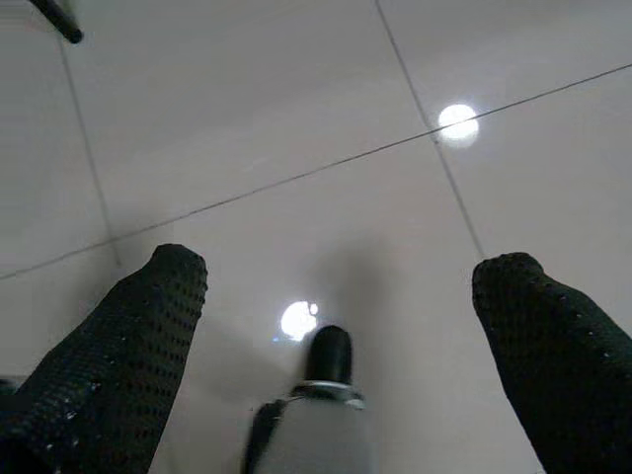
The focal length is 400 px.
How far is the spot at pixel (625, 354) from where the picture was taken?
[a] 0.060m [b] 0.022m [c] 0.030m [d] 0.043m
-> a
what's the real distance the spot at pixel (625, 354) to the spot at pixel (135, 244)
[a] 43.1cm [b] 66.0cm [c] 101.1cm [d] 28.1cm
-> b
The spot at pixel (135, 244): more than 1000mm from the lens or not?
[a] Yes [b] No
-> b
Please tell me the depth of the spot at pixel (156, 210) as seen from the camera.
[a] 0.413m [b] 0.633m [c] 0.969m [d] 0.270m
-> b
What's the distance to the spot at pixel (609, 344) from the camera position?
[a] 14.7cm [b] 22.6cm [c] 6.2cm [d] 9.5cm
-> c
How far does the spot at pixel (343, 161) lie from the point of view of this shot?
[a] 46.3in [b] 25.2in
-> b
